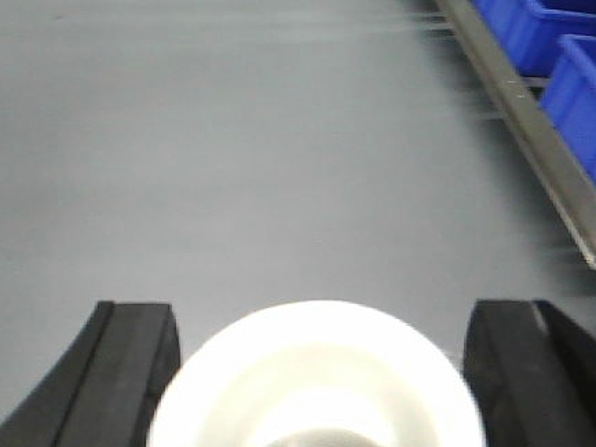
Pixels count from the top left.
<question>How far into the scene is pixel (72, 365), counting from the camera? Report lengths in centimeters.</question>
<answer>10.6 centimeters</answer>
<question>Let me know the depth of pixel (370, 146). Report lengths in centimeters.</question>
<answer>186.9 centimeters</answer>
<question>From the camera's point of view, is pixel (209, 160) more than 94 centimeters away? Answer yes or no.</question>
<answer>Yes</answer>
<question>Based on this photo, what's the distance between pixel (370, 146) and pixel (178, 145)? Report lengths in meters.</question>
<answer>0.524 meters</answer>
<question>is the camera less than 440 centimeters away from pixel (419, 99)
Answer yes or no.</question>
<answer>Yes</answer>
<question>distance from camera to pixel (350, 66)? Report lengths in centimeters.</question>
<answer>211.6 centimeters</answer>
